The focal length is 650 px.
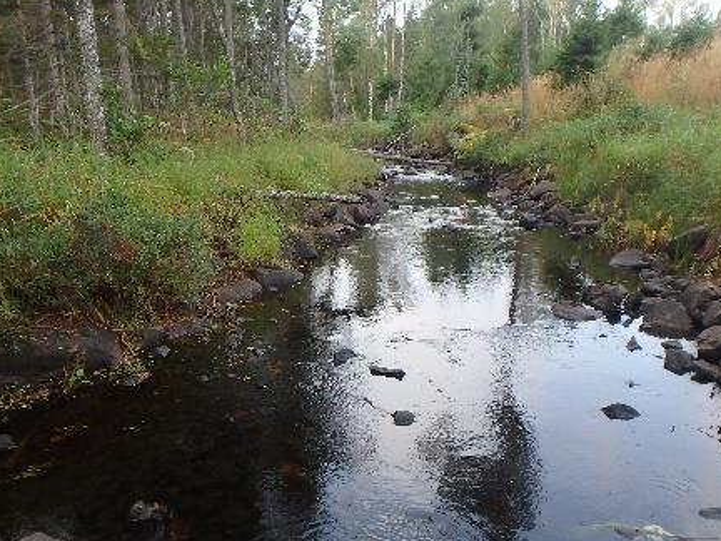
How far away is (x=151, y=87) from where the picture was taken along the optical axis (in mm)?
27109

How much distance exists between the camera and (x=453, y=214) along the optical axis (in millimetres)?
17989

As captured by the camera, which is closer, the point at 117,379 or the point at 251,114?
the point at 117,379

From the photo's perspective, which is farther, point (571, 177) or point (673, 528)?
point (571, 177)

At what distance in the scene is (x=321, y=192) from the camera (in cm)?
1571

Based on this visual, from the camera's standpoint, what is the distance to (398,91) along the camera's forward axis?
47713 mm

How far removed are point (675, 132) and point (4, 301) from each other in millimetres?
13889

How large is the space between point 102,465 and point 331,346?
11.5ft

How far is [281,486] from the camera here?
17.6 feet

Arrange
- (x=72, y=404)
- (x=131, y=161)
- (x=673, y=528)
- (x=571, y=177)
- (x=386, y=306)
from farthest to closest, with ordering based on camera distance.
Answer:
(x=571, y=177), (x=131, y=161), (x=386, y=306), (x=72, y=404), (x=673, y=528)

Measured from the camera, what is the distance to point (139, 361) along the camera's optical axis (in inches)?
305

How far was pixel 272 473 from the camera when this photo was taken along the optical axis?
5.57m

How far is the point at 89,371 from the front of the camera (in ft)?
24.3

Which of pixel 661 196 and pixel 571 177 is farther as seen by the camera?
pixel 571 177

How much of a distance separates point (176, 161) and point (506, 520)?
10.1 meters

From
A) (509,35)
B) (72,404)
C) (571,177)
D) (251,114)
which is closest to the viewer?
(72,404)

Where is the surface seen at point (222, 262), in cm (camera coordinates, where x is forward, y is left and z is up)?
(1077, 227, 12)

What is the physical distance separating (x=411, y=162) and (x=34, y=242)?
972 inches

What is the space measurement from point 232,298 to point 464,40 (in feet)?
106

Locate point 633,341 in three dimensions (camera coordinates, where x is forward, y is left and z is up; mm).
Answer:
(8362, -3553, -926)

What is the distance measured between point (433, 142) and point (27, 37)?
820 inches

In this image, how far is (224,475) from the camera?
5.54 meters

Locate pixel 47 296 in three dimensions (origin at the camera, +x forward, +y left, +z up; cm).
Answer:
(762, 364, -31)
